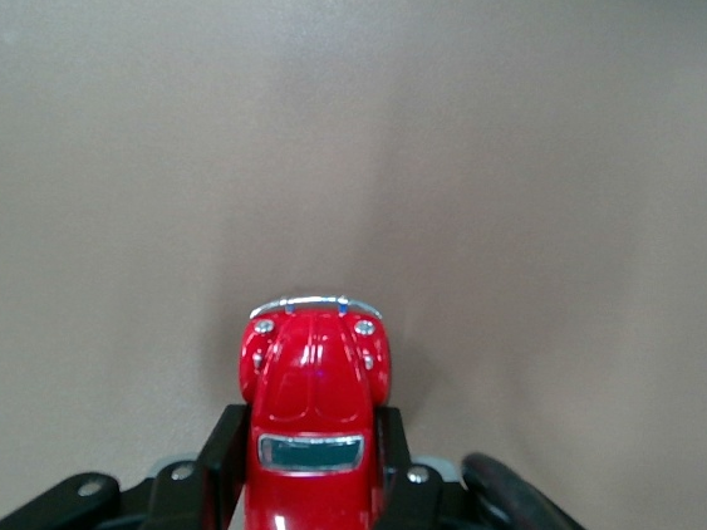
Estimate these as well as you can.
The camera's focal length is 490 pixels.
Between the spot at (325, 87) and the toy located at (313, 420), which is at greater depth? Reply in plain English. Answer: The spot at (325, 87), by depth.
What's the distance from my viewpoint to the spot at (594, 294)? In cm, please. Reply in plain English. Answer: I'd estimate 16.8 centimetres.
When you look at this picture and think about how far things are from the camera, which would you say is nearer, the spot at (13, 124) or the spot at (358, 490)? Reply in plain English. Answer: The spot at (358, 490) is nearer.
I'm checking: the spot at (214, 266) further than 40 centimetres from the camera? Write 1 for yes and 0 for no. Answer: 0
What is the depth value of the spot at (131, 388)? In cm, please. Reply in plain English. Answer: 16.6 centimetres, roughly.
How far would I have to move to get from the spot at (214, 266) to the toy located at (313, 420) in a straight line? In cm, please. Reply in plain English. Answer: ~6.5 centimetres
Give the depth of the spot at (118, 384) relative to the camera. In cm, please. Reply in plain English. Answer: It's 16.6 centimetres away.
